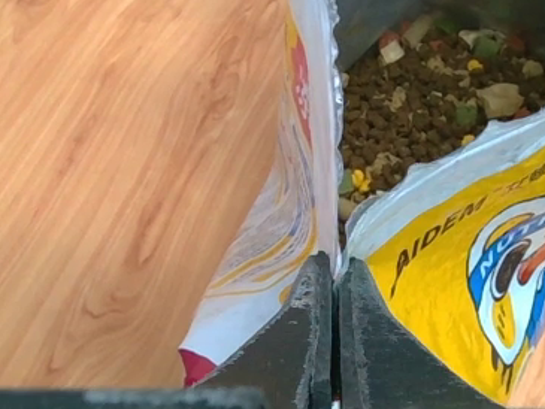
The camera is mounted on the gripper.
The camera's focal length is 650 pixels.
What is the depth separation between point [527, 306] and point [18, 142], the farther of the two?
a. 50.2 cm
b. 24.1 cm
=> b. 24.1 cm
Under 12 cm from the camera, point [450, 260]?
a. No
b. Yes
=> a. No
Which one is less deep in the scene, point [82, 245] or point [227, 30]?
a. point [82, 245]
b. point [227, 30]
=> a. point [82, 245]
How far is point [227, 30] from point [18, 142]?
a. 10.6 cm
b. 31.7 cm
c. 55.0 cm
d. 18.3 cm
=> d. 18.3 cm
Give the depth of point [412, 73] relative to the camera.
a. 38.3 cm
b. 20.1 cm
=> a. 38.3 cm
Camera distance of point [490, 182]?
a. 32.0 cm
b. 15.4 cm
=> b. 15.4 cm
